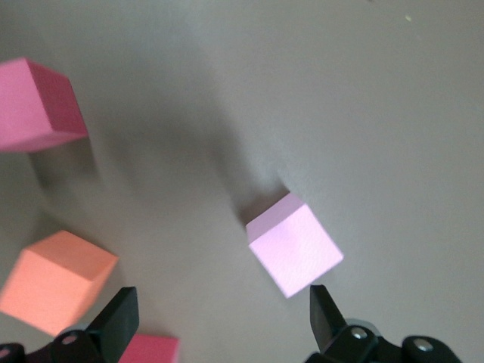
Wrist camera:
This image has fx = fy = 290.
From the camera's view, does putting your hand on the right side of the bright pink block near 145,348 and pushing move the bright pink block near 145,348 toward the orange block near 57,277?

yes

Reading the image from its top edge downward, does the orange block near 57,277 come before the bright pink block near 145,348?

yes

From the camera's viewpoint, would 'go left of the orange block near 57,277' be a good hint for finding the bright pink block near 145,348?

no

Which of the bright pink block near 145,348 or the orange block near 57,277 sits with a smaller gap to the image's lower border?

the bright pink block

